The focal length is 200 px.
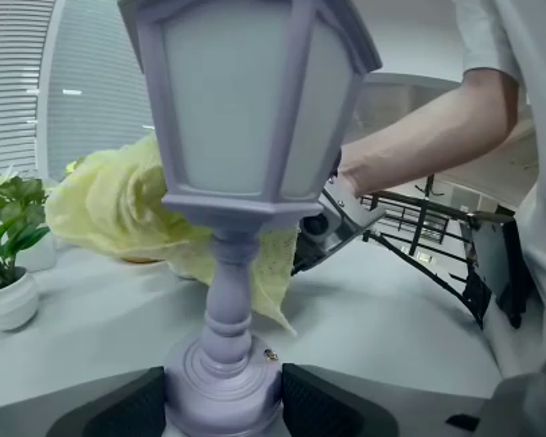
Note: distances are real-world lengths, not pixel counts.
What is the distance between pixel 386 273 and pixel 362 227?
0.842 ft

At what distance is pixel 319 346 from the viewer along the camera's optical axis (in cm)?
14.4

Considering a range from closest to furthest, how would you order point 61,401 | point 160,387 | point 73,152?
point 61,401, point 160,387, point 73,152

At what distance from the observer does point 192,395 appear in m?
0.063

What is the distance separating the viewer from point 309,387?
0.201 feet

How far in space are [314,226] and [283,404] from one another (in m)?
0.116

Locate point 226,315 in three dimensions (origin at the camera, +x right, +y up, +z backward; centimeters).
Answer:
(-1.7, -3.7, -7.0)

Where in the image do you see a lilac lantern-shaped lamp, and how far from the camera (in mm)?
[245,97], 41 mm

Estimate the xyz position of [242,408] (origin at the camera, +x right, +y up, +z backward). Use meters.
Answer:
(-0.009, -0.083, -0.065)

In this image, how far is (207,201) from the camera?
0.050 metres

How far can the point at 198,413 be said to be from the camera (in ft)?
0.191

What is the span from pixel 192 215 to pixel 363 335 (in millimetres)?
187

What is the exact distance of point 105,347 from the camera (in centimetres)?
9.3

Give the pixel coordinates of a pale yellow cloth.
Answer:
[119, 205]

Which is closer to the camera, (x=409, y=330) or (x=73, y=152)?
(x=409, y=330)

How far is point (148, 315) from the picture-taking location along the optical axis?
0.460 feet

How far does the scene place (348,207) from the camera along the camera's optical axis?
143 mm

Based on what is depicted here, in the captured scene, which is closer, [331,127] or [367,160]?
[331,127]

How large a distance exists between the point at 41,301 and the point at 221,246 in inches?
8.98

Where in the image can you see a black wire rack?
(440,237)
